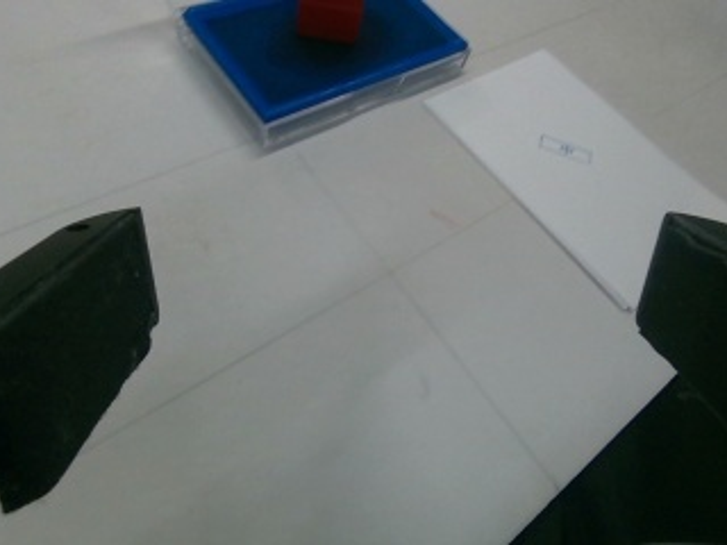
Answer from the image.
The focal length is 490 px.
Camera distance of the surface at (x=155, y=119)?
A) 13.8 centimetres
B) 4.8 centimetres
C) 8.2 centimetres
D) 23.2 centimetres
D
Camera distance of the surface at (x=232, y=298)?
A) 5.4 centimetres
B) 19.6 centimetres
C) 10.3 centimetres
B
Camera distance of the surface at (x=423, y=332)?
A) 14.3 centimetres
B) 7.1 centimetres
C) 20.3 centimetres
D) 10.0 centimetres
C
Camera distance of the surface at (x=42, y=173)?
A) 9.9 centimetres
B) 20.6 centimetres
B
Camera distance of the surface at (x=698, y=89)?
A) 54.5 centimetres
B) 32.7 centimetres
B
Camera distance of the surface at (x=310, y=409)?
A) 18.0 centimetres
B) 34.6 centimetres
A
